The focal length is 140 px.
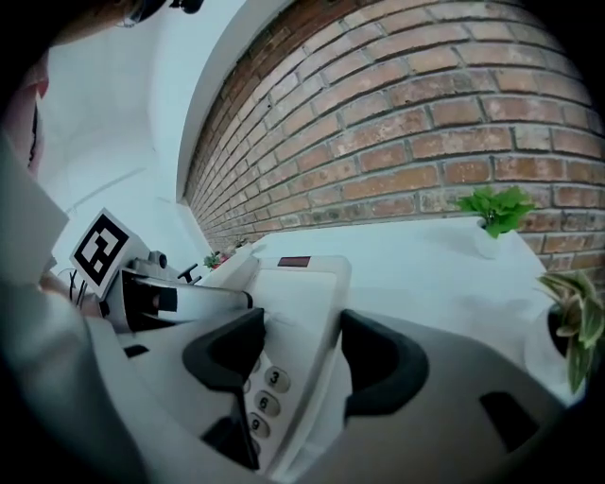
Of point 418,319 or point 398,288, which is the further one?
point 398,288

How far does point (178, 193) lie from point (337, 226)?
1.797 m

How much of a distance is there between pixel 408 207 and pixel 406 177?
2.73 inches

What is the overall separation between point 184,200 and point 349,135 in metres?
2.174

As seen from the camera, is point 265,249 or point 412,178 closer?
point 412,178

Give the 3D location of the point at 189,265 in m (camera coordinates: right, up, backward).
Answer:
(-1.605, -0.349, -1.708)

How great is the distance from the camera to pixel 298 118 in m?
0.321

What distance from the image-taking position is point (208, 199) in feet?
3.302

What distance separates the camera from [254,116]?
15.40 inches

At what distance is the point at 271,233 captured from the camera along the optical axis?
64.4 centimetres

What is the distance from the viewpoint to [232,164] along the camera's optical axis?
0.595m

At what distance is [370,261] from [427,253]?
97 millimetres

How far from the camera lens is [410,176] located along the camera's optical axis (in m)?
0.247

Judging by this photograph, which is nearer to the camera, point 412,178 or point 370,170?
point 412,178

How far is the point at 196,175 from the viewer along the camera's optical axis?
3.115ft

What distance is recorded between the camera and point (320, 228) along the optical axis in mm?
473

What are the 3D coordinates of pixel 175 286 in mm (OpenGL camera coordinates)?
(-96, -35, -84)

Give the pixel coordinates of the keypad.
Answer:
(269,393)
